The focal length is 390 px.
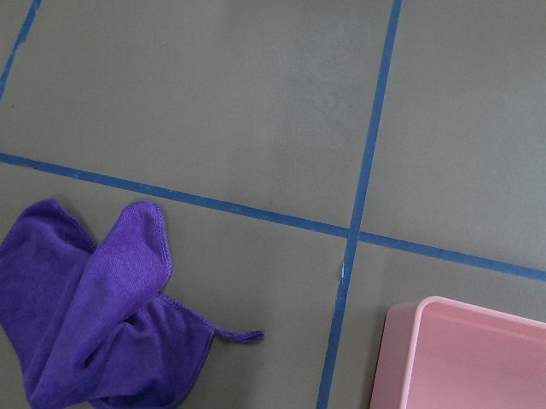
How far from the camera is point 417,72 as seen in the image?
43.8 cm

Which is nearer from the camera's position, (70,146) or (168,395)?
(168,395)

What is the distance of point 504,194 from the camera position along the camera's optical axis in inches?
16.11

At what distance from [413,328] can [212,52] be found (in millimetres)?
348

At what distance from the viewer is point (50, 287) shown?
375mm

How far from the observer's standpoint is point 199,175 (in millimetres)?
414

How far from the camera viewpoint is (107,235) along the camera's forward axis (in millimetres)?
380

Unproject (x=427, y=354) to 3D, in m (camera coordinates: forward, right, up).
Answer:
(0.375, 0.146, -0.145)

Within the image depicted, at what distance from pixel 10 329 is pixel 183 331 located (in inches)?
6.41

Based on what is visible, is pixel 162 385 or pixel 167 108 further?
pixel 167 108

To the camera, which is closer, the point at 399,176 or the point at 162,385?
the point at 162,385

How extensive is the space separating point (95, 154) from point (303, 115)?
0.23 m

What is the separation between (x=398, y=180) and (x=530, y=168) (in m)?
0.14

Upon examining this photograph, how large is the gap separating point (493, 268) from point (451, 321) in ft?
0.23

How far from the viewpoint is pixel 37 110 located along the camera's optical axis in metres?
0.43

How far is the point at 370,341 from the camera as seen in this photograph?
380 mm

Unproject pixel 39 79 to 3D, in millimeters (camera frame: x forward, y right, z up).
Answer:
(436, -260, 137)

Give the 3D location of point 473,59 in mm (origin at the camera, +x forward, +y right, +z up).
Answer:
(441, 224, 162)

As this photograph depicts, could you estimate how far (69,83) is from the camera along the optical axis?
43.5 centimetres

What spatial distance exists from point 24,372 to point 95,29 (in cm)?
36.4

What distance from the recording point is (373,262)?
395 millimetres
